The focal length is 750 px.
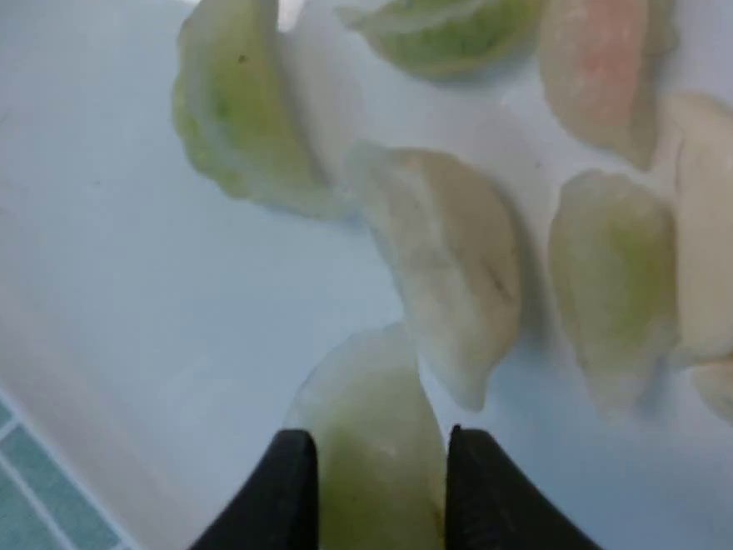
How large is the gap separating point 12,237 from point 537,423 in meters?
0.147

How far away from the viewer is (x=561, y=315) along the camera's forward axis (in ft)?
0.593

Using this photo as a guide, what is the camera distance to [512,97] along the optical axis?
17.3cm

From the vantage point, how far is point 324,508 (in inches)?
4.56

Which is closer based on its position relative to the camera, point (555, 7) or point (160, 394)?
point (555, 7)

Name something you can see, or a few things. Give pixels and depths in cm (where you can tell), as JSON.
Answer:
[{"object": "plate", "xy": [16, 229], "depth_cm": 20.1}, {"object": "green dumpling", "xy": [366, 396]}]

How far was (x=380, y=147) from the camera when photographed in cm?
17.7

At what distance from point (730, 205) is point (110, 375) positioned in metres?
0.160

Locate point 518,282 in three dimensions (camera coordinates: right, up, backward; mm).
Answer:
(35, -2, -177)

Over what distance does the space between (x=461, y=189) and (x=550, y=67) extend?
0.032m

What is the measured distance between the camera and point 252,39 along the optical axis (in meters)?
0.173

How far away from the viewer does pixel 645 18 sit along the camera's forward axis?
0.159 m

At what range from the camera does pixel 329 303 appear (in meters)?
0.192

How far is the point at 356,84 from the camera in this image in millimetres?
177

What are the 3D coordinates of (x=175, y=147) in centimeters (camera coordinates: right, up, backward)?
(-4.8, 3.2, -18.8)

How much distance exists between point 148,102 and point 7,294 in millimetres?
70
